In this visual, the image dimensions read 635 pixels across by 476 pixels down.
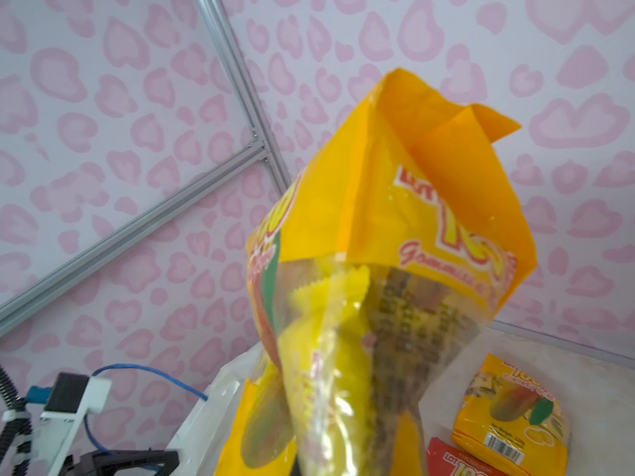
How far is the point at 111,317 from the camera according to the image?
2.003 feet

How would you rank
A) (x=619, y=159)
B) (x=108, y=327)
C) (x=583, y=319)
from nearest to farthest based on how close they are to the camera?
(x=619, y=159)
(x=583, y=319)
(x=108, y=327)

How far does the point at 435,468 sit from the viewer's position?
1.383 feet

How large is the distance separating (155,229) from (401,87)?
0.662 m

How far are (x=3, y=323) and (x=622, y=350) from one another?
3.233 ft

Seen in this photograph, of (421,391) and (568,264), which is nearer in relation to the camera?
(421,391)

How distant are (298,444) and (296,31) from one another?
65.6cm

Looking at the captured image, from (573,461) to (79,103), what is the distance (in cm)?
91.3

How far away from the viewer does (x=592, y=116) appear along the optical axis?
0.383 m

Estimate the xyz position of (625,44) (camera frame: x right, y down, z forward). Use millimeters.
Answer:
(336, -196, 338)

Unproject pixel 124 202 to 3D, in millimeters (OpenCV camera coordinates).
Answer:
(-355, -59, 606)

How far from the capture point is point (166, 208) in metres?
0.627

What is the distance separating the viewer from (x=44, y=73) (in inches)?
20.29

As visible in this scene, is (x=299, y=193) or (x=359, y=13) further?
(x=359, y=13)

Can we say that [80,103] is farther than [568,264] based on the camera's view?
Yes

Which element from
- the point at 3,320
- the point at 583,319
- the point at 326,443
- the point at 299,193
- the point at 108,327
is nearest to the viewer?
the point at 326,443

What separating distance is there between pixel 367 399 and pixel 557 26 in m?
0.484

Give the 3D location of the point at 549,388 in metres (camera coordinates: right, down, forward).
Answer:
(0.387, 0.235, 0.495)

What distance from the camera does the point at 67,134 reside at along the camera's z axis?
54.1 centimetres

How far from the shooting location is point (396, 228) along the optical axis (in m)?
0.067

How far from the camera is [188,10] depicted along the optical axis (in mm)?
646

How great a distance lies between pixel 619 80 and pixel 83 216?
787 mm

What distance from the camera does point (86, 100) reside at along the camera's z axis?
21.85 inches
